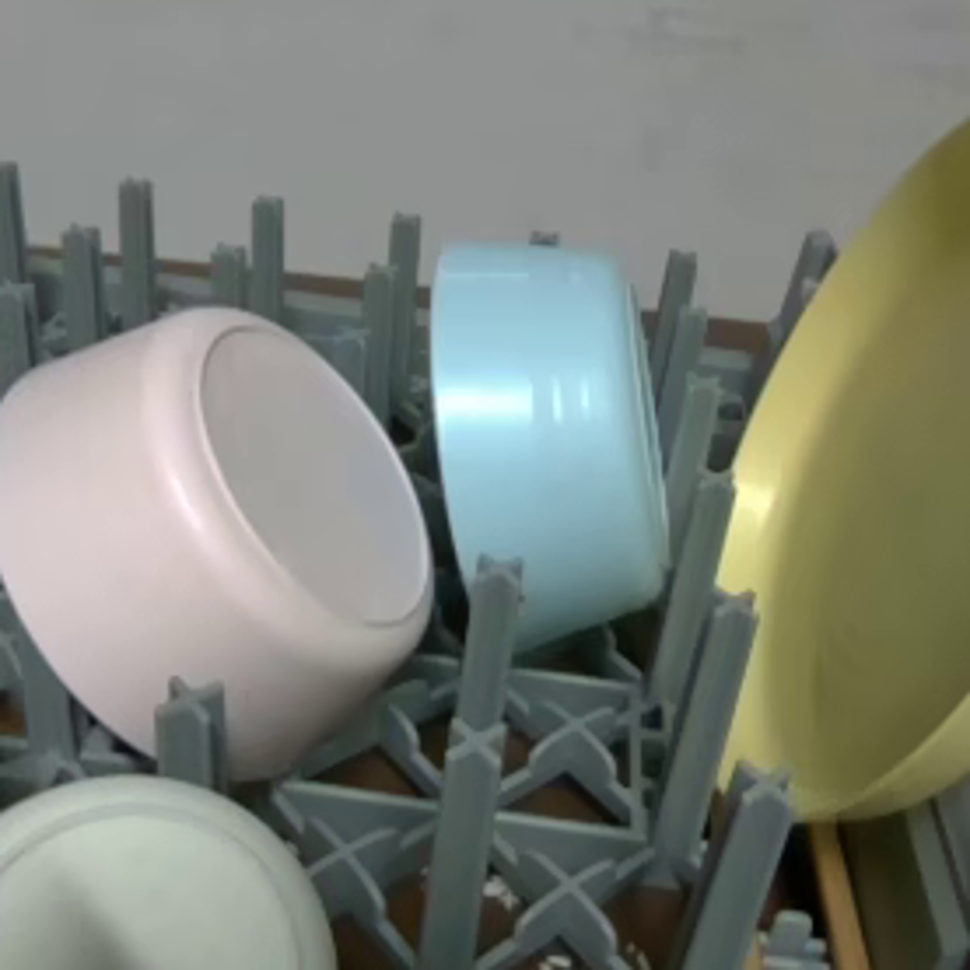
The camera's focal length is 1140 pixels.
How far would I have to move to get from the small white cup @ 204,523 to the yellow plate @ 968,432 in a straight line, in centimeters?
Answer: 18.4 cm
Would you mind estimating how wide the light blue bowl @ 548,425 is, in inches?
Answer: 2.2 in
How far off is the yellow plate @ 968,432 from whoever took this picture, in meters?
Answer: 0.281 m
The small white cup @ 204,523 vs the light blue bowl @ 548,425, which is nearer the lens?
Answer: the small white cup
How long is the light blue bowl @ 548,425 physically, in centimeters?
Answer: 10.2 cm
